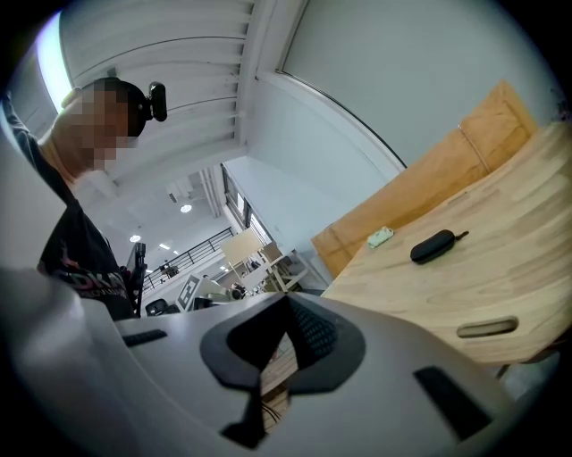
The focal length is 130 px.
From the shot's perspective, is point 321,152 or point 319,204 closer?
point 321,152

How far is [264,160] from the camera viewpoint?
169.3cm

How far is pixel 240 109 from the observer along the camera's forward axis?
1.32m

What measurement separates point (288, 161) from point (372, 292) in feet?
4.50

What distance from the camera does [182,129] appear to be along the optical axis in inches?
46.18

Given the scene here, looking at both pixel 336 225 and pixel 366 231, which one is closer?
pixel 366 231

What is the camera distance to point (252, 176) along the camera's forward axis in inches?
85.35

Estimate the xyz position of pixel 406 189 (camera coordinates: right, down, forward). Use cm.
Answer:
(69.7, -20.4, 61.0)

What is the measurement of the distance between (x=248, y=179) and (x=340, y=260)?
2034 millimetres

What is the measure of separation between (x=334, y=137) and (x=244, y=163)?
5.809 ft

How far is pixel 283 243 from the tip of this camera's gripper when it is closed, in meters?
2.31

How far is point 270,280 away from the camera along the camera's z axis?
7.218 ft

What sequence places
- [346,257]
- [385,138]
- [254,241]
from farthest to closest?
1. [254,241]
2. [346,257]
3. [385,138]

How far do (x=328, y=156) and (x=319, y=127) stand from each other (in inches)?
9.73

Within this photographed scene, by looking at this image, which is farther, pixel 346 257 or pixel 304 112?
pixel 346 257

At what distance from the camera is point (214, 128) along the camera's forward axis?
1.46 m

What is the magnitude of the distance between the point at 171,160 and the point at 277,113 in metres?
1.47

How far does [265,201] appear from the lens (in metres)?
2.21

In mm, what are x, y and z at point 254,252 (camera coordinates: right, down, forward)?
(-773, 669, 3185)

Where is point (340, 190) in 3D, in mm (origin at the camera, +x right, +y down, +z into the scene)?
(457, -285, 1049)

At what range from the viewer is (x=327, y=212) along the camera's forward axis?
1281mm

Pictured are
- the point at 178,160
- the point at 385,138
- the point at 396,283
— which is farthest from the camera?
the point at 178,160

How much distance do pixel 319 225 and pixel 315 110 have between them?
3.593 feet

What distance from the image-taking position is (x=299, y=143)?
3.724 feet

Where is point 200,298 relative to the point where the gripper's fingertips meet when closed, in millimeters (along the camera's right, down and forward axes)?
(-126, 62, 66)

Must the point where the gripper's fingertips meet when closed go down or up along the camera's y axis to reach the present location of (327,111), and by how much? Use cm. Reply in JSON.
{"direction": "up", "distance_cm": 86.6}

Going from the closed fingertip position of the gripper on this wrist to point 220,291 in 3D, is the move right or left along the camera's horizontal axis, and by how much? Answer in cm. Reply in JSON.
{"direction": "left", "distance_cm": 10.4}
